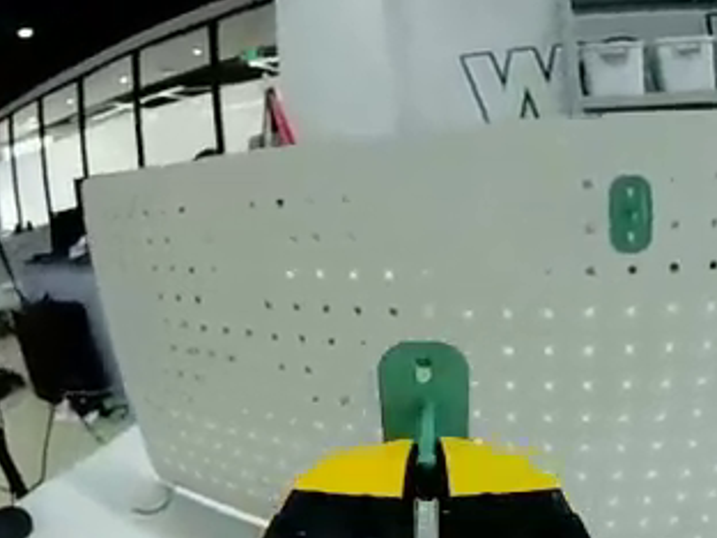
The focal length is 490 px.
- Find the real distance, not the image one, between the spot at (178, 283) and the spot at (134, 95).
(A) 4.71 meters (B) 2.53 meters
- A
- Find the real distance, not the image one, between the spot at (359, 118) and the spot at (143, 40).
(A) 2.91 meters (B) 9.71 meters (C) 5.32 meters
- A
- Find the real distance, not the image one, between the spot at (352, 143) and the spot at (118, 51).
(A) 8.00 meters (B) 3.25 meters (C) 5.10 meters (D) 2.08 meters
- C
- At what distance from the camera does the spot at (143, 40) appear?
(A) 4.01 meters (B) 7.94 meters
- A
- How far away does the spot at (178, 283) sit from the point where this was shot?
(A) 0.41 meters (B) 0.81 meters
- A
- in the picture how much farther away the spot at (134, 95) is than the spot at (352, 143)
(A) 1.92 meters (B) 3.96 meters
- B
- Can you see whether the spot at (359, 118) or the spot at (118, 51) is farther from the camera?
(A) the spot at (118, 51) (B) the spot at (359, 118)
- A
